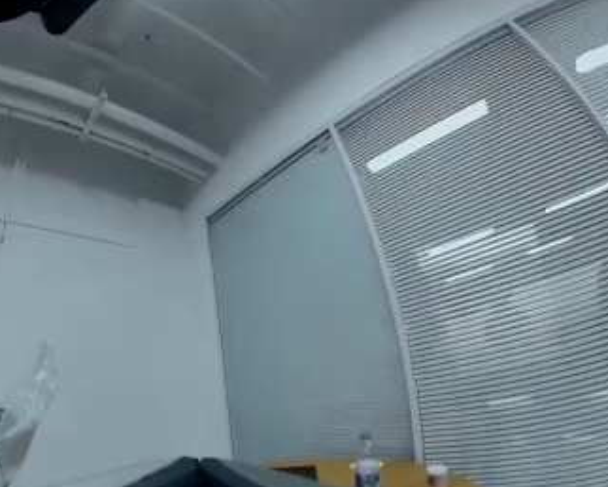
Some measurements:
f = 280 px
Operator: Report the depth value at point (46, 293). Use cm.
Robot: 110.8
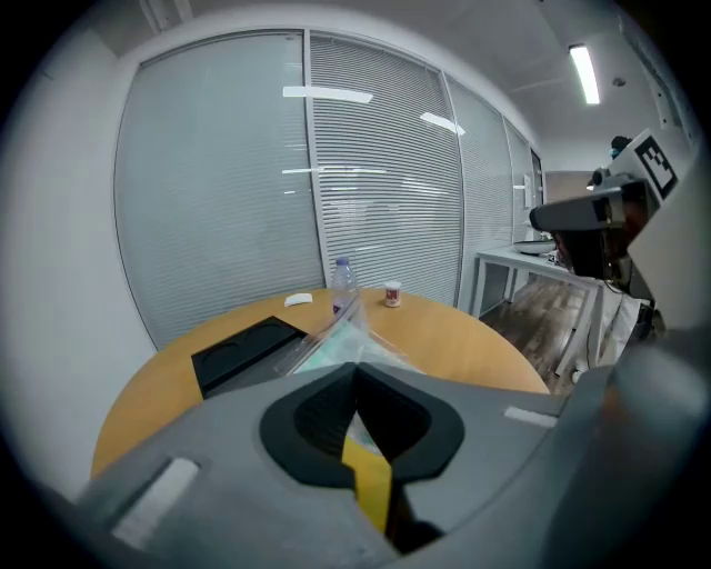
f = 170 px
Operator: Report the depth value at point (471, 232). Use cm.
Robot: 126.0
